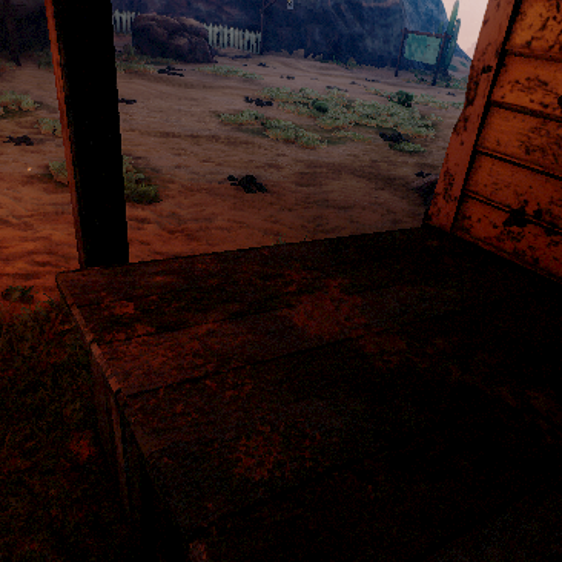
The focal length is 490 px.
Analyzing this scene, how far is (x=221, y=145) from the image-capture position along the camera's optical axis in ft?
28.4

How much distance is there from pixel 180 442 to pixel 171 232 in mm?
4067

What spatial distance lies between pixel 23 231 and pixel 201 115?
275 inches

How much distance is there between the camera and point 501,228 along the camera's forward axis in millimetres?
2451

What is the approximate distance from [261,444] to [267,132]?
9.38m

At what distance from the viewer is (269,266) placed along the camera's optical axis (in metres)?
2.06

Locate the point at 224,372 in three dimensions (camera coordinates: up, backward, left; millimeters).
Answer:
(-261, -1352, 153)

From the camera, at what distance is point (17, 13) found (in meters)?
14.9

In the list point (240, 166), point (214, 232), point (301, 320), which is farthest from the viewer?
point (240, 166)

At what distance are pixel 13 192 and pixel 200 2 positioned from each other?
26004 millimetres

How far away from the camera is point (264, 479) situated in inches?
40.0

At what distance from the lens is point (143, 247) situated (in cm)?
457

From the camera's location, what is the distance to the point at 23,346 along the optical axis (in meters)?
2.94

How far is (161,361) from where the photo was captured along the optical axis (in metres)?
1.37

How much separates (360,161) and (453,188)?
6345mm

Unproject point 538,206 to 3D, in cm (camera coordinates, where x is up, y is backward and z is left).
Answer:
(33, -227, -119)

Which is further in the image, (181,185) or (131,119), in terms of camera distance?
(131,119)

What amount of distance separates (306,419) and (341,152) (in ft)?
28.2

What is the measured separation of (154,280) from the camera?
1.84 m

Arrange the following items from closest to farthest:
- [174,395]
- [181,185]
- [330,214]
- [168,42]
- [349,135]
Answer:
[174,395]
[330,214]
[181,185]
[349,135]
[168,42]

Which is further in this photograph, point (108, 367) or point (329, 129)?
point (329, 129)

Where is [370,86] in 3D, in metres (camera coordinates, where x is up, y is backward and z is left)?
(7.55, -20.68, -3.65)

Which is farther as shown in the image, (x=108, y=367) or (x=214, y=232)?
(x=214, y=232)
